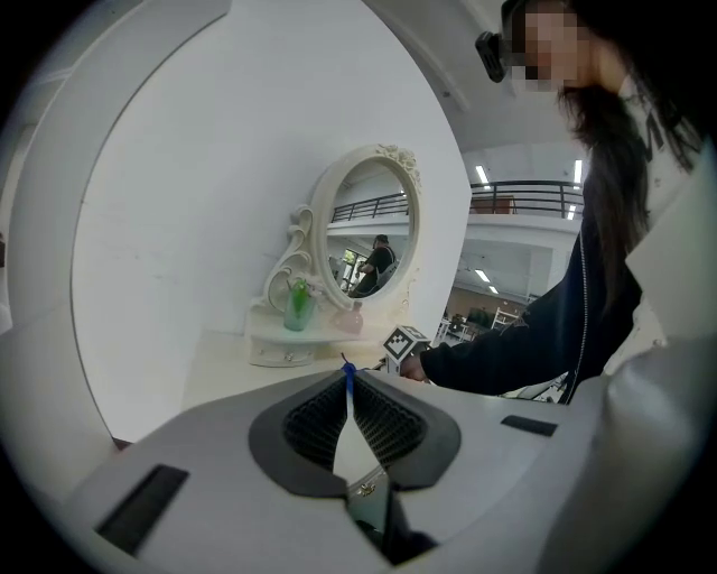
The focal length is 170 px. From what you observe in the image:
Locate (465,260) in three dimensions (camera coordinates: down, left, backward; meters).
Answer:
(-0.696, -2.935, -4.001)

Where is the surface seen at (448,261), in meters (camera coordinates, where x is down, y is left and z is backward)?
(-0.171, -0.639, -1.060)

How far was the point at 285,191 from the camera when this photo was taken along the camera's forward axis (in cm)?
43.9

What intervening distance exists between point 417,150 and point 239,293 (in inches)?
37.54

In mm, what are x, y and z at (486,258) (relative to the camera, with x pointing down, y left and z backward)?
(-690, -3194, -3468)

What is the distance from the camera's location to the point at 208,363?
0.943 feet

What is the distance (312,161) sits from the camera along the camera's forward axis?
452 mm

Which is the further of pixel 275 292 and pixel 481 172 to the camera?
pixel 481 172

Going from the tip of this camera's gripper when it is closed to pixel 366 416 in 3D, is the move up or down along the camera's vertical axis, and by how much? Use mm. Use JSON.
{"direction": "down", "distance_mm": 25}

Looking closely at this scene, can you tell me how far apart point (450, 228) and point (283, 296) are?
106.7 cm

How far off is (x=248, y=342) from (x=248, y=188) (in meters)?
0.405

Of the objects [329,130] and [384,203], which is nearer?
[329,130]

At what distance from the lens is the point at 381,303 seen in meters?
0.716

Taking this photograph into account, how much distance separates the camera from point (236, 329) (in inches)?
17.55

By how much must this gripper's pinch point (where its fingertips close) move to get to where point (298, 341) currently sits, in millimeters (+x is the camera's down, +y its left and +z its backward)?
(80, 145, -281)

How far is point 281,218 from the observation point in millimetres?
456

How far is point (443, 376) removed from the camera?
28.2 centimetres

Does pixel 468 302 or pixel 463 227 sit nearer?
pixel 463 227

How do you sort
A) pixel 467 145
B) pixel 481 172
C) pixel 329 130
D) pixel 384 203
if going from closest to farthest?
1. pixel 329 130
2. pixel 384 203
3. pixel 467 145
4. pixel 481 172

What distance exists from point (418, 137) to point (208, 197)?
3.009ft

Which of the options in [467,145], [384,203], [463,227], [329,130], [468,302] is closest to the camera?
[329,130]

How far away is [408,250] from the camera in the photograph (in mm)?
783

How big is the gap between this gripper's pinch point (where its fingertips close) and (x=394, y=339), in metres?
0.265

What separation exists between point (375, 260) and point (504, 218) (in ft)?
10.214

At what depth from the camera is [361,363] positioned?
1.810 ft

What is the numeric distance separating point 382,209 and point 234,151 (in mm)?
552

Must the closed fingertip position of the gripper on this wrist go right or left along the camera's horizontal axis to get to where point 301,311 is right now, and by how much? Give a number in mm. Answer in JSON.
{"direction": "left", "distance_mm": 144}
